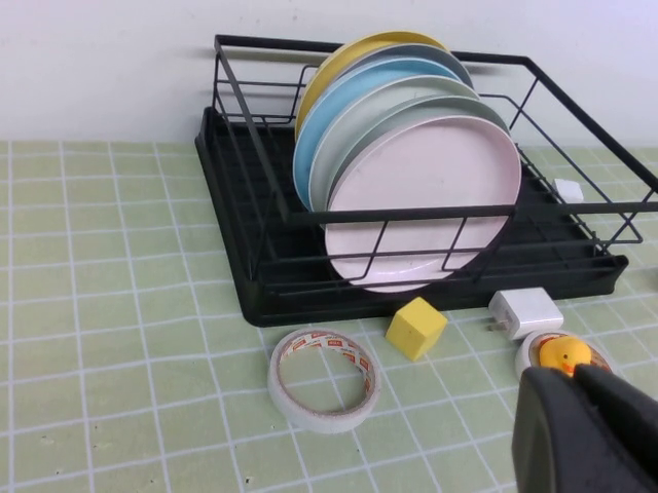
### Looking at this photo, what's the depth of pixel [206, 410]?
47.9 cm

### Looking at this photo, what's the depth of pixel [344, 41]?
73.8 cm

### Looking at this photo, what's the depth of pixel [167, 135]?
75.7 cm

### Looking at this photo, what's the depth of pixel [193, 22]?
67.4 cm

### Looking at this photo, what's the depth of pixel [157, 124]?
74.4 cm

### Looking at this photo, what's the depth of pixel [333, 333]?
54.6 cm

